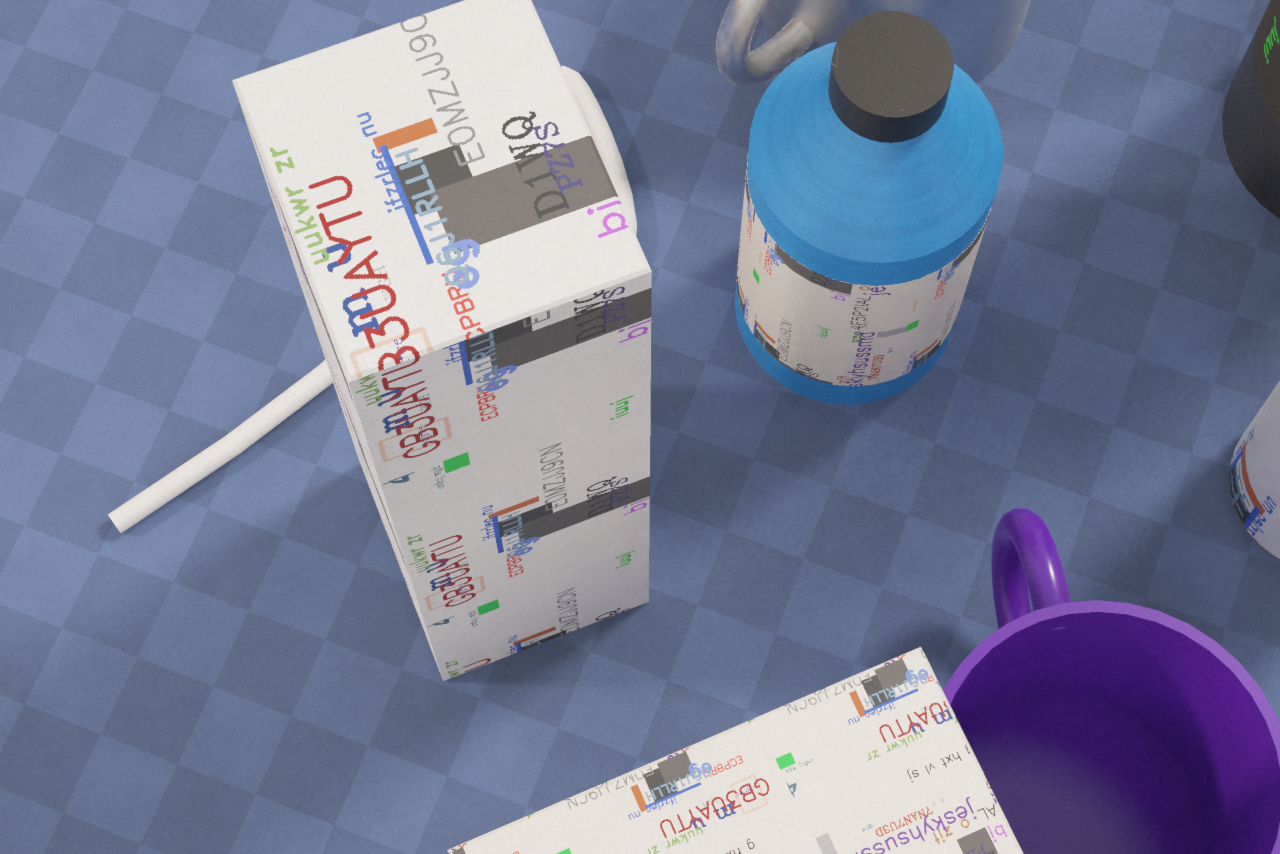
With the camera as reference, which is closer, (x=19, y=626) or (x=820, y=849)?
(x=820, y=849)

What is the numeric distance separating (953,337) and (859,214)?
118mm

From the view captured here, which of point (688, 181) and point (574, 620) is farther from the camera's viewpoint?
point (688, 181)

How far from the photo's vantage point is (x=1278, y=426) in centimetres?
61.8

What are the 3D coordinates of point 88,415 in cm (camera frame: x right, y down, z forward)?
(-16.5, -0.3, 68.3)

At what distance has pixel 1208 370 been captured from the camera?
2.257ft

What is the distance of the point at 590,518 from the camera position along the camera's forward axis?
0.573 metres

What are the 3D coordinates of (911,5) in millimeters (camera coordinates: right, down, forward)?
(79, -123, 665)

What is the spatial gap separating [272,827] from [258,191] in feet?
0.653

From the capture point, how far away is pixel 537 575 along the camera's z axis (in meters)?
0.598

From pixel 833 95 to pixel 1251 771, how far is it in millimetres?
202

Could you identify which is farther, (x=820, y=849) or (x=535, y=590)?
(x=535, y=590)

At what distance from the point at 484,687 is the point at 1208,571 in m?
0.213

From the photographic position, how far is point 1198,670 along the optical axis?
0.584 m

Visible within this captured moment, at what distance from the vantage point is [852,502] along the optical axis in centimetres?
67.3

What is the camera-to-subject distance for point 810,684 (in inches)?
25.71

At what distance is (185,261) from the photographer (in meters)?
0.701
